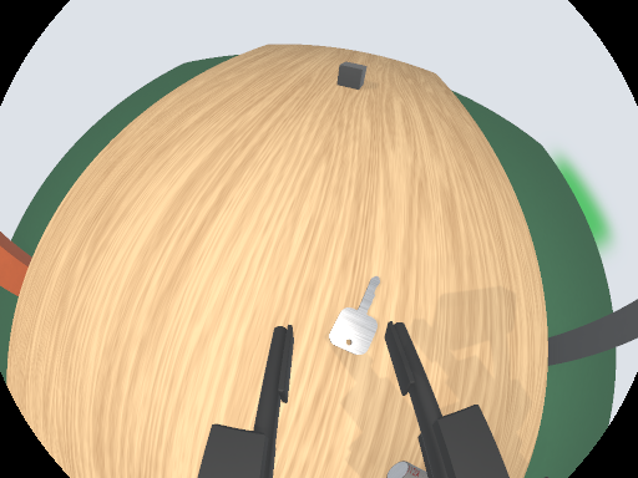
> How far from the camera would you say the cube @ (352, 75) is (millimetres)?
303 mm
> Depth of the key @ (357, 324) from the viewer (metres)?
0.126 m
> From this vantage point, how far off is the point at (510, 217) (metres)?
0.195 m
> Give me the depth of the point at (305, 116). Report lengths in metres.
0.252 m
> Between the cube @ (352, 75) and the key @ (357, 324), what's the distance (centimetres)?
39.1 cm
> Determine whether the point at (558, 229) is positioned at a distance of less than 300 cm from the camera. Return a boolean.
true
